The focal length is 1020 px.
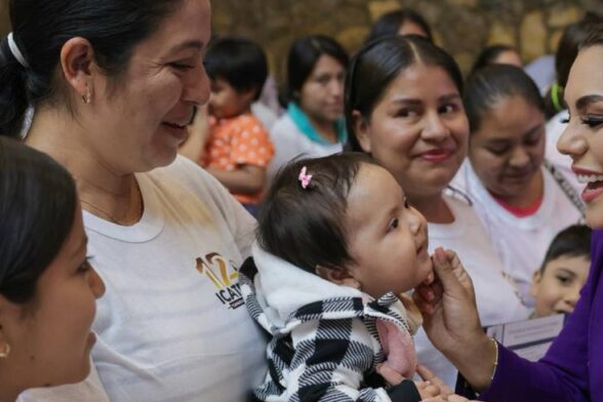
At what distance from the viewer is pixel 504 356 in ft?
5.94

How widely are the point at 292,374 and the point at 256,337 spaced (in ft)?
0.35

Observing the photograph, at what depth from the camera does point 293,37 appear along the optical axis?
767cm

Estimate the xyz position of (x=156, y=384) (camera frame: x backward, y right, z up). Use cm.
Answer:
(-138, -20, -25)

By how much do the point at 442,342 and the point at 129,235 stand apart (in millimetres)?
640

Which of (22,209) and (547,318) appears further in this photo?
(547,318)

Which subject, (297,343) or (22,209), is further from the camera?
(297,343)

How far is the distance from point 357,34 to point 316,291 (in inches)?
240

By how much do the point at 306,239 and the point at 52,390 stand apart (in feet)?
1.71

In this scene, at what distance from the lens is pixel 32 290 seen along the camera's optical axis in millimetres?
1109

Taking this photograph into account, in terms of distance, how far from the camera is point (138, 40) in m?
1.42

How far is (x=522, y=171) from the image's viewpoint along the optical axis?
108 inches

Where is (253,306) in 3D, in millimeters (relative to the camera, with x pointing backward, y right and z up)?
(-1567, -74, -162)

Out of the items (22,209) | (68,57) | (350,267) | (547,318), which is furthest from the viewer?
(547,318)

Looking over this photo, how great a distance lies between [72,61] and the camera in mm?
1420

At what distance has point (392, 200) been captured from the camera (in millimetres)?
1710

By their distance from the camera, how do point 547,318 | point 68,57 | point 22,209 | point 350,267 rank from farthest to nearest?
1. point 547,318
2. point 350,267
3. point 68,57
4. point 22,209

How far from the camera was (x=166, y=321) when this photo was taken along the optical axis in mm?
1411

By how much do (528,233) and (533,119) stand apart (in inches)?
12.1

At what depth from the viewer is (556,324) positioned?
7.00 feet

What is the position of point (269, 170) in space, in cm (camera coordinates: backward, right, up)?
(-473, -15, 14)

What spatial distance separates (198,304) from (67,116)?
1.07 feet
